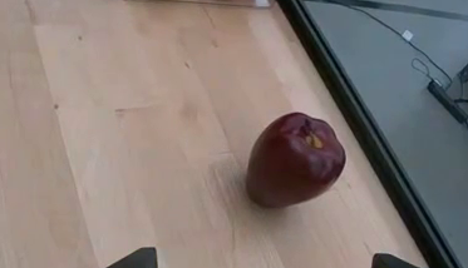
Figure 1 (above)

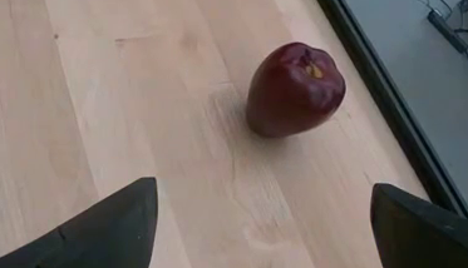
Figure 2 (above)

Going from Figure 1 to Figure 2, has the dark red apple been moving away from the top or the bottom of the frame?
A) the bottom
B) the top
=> A) the bottom
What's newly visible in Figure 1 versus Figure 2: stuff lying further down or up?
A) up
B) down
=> A) up
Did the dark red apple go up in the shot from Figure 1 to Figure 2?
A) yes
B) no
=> A) yes
